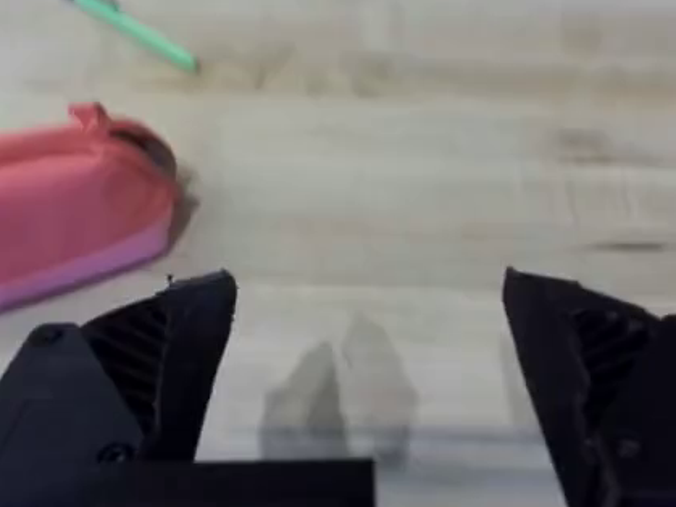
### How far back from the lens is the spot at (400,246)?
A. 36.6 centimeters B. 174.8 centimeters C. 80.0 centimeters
A

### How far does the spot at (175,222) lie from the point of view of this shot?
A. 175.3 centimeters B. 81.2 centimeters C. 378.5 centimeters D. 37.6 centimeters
D

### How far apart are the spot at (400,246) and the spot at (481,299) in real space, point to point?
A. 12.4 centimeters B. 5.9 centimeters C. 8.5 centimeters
B

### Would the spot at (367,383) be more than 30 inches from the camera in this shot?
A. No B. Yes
A

